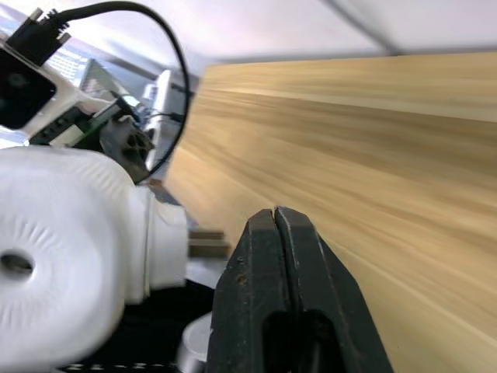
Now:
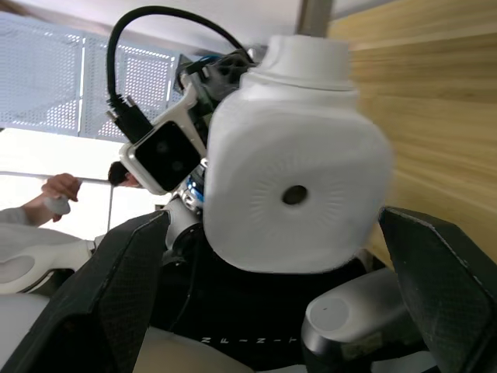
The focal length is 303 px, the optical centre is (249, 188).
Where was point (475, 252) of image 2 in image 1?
on the gripper
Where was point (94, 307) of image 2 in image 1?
on the gripper
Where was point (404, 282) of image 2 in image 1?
on the gripper
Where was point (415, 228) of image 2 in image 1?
on the gripper
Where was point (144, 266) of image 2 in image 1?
on the gripper
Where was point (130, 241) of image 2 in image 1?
on the gripper
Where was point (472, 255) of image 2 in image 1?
on the gripper
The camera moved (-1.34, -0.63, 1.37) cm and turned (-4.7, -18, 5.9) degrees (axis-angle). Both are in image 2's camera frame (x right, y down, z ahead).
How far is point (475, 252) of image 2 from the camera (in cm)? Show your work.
In image 1: it moves with the camera, so can't triangulate
Depth ≈ 6.6 cm
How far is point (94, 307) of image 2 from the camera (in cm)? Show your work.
In image 1: it moves with the camera, so can't triangulate
Depth ≈ 5.7 cm
